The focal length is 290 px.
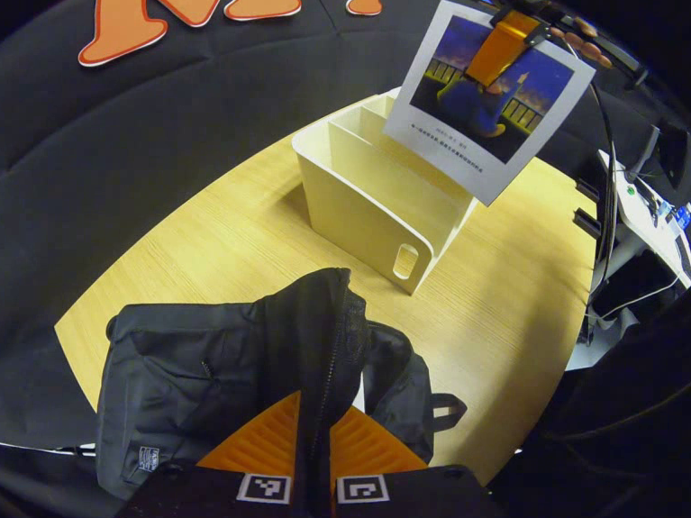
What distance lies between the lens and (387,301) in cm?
43.1

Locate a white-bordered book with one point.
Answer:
(483, 103)

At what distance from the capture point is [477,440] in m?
0.310

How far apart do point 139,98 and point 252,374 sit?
464 millimetres

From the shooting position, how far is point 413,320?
414 mm

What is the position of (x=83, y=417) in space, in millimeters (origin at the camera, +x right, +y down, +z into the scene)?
(-655, 447, 384)

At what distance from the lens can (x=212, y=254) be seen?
469mm

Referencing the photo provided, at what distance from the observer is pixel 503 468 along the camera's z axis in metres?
0.278

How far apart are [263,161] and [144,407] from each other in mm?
586

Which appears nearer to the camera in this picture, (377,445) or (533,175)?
(377,445)

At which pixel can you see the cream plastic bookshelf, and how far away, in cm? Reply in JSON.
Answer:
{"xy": [370, 202], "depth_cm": 33.7}

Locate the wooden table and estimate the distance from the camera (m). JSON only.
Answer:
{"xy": [235, 233], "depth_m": 0.495}

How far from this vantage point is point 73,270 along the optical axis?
1.172 ft

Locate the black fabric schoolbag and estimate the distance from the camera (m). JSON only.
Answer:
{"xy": [199, 377], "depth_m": 0.282}

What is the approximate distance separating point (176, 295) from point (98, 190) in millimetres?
250

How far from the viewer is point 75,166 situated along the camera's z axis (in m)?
0.255

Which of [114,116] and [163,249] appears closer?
[114,116]

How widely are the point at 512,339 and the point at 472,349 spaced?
82 mm

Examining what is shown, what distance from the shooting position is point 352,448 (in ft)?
0.278

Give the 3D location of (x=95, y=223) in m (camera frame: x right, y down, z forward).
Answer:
(-0.424, -0.084, 0.354)

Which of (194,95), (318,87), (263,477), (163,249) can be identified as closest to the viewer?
(263,477)
